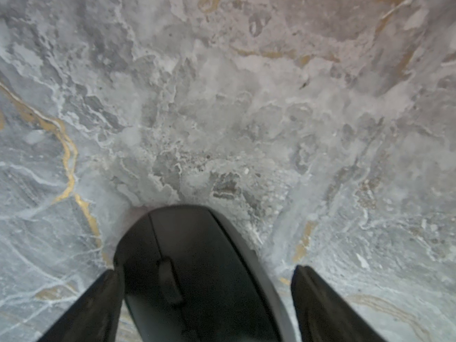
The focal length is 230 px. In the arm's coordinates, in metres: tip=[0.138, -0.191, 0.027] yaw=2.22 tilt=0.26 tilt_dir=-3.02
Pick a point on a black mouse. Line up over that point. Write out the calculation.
Black mouse: at (201, 295)
Spot straight below the gripper: (207, 275)
Gap right in the picture ~ -0.004 m
Gap up in the picture ~ -0.003 m
Picture right, in the arm's axes = (cos(yaw), sin(yaw)) = (cos(2.22), sin(2.22)) = (-0.605, 0.797)
Picture up, in the arm's axes = (-sin(yaw), cos(yaw)) = (-0.797, -0.605)
Move = gap right * picture right + gap up * picture up = -0.004 * (-0.605, 0.797) + (-0.003) * (-0.797, -0.605) = (0.005, -0.001) m
Goal = tip + move = (0.138, -0.191) + (0.005, -0.001) = (0.143, -0.192) m
Distance to move = sqrt(0.005**2 + (-0.001)**2) = 0.005 m
Lined up already (within 0.02 m)? 0.005 < 0.02, so yes
